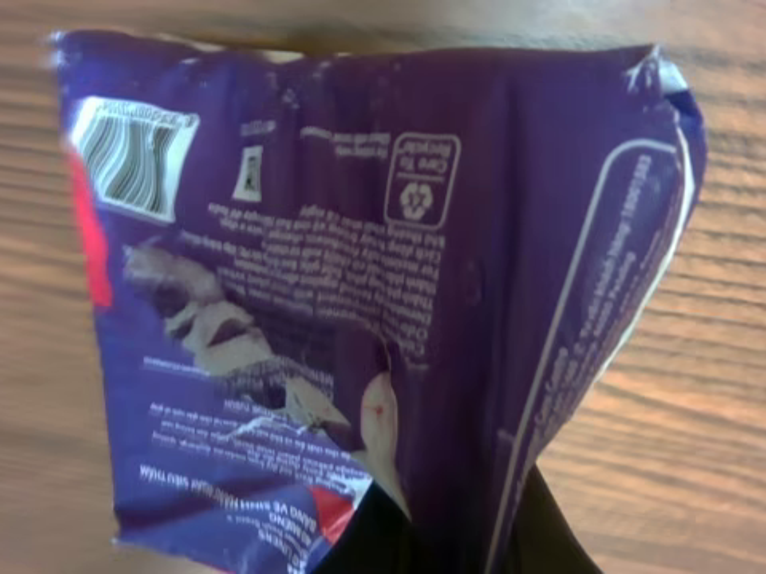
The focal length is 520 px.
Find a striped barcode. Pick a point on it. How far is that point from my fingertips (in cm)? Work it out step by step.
Where the fingertips would meet: at (437, 472), depth ≈ 9.5 cm
Striped barcode: at (130, 134), depth ≈ 14.3 cm
Forward = object depth - fingertip depth = 14.3 - 9.5 = 4.8 cm
Right of the fingertips ≈ -8.6 cm
Down from the fingertips ≈ -7.7 cm
Straight-line distance = sqrt(forward^2 + right^2 + down^2) = sqrt(4.8^2 + (-8.6)^2 + (-7.7)^2) = 12.5 cm
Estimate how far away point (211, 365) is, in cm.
14.5
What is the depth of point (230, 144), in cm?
13.7
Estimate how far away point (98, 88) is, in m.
0.14
